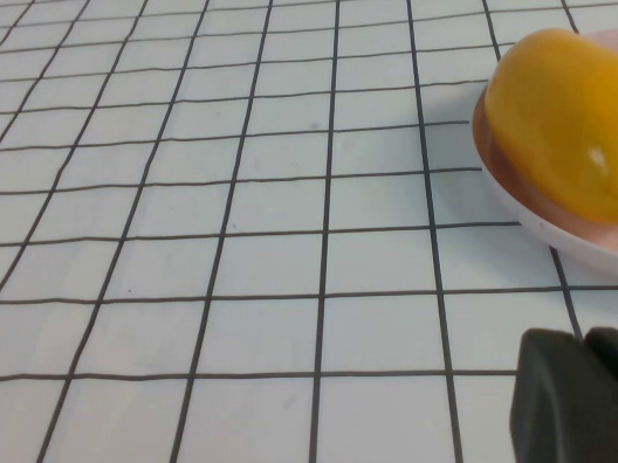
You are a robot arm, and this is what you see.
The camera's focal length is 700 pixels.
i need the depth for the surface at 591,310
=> 27.1 cm
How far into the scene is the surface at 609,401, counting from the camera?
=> 8.5 cm
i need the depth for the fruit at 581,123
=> 27.4 cm
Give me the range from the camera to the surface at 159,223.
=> 34.5 cm
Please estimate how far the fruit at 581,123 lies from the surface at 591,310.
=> 7.2 cm
